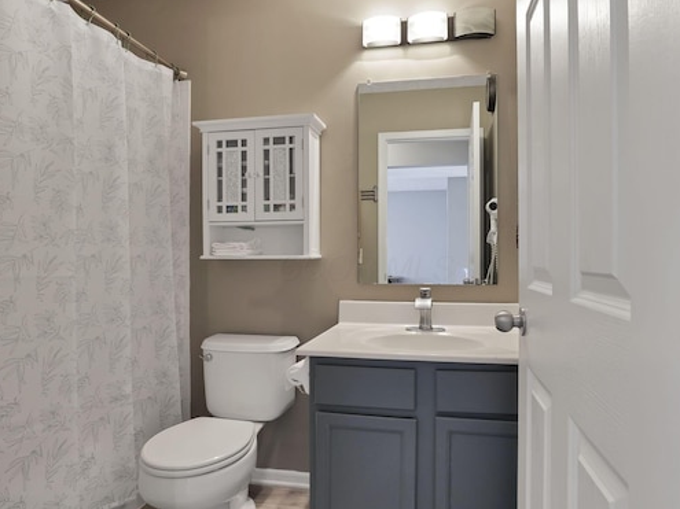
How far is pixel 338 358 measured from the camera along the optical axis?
1455 millimetres

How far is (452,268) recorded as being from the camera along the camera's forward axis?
6.20 ft

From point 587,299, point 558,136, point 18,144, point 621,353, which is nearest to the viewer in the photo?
point 621,353

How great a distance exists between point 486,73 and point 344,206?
889 mm

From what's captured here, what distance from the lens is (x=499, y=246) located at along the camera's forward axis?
1.86 m

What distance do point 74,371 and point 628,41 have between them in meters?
1.80

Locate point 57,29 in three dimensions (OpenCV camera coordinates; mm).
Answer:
(-975, -779, 1537)

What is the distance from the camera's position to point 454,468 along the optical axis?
1.34 m

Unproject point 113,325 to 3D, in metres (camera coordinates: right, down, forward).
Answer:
(-0.91, 0.29, 1.75)

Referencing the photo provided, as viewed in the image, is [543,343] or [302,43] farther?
[302,43]

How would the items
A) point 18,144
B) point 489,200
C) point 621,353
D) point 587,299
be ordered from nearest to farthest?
point 621,353 → point 587,299 → point 18,144 → point 489,200

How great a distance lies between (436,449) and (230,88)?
1938 mm

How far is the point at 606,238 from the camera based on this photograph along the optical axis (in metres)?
0.48

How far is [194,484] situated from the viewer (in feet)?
4.75

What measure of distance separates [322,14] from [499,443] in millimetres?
2040

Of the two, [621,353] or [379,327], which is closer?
[621,353]

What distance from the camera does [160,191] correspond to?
6.74 ft

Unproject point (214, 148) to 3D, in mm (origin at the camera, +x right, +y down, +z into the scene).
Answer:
(-592, -505, 2057)

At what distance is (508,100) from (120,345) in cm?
197

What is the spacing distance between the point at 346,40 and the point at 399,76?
32 cm

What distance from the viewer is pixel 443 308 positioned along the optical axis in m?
1.88

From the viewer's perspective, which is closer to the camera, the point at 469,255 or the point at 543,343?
the point at 543,343

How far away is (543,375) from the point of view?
0.77 meters
